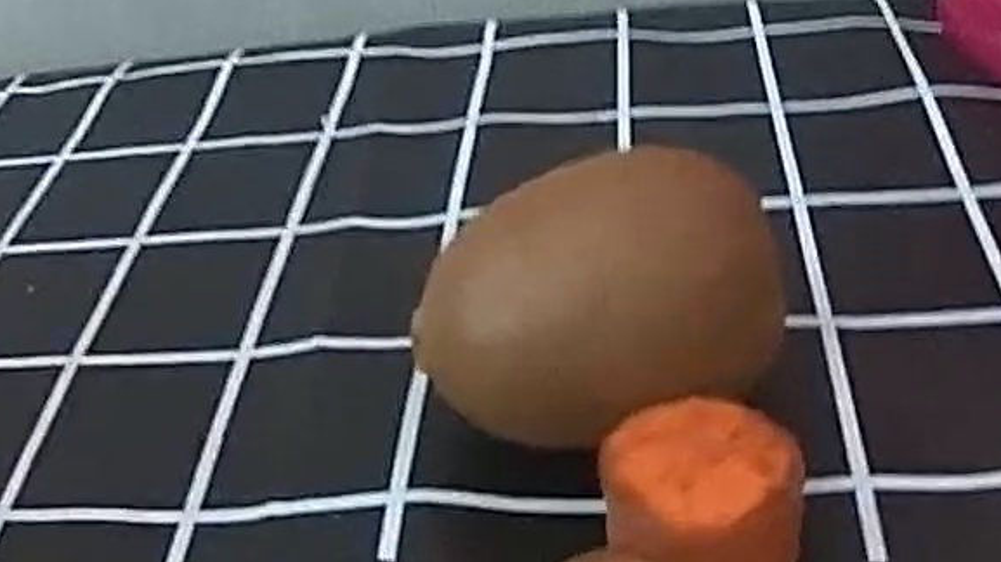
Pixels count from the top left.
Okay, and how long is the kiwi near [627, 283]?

Around 62 mm

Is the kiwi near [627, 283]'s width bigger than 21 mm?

Yes

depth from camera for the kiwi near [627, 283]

Around 200 mm

